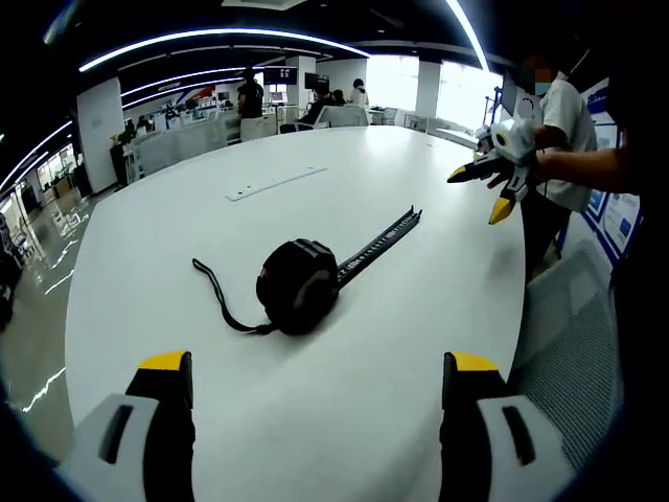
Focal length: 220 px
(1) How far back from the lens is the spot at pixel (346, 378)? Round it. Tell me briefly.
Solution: Approximately 0.19 m.
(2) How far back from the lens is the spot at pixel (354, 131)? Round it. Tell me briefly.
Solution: Approximately 1.25 m.
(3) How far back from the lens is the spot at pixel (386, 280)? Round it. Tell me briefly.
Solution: Approximately 0.29 m.
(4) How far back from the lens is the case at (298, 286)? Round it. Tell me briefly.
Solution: Approximately 0.19 m.
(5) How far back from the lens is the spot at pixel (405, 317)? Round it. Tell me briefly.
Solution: Approximately 0.24 m.
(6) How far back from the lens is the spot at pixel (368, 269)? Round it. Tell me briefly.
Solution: Approximately 0.30 m.
